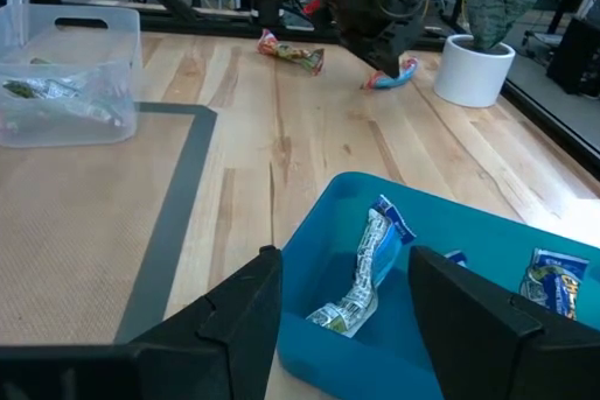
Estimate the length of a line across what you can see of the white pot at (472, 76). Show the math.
Real size ~ 9.1 cm
Opposite edges: (440, 63), (504, 80)
Size in pixels = sqrt((504 - 440)**2 + (80 - 63)**2) = 66 px
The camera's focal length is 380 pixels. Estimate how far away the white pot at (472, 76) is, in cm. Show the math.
Distance from the camera = focal length * real size / size in pixels = 380 * 9.1 / 66 = 52.4 cm
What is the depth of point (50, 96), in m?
0.324
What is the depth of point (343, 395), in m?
0.202
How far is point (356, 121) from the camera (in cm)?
46.7
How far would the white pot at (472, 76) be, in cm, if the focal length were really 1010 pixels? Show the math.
Distance from the camera = focal length * real size / size in pixels = 1010 * 9.1 / 66 = 139.3 cm
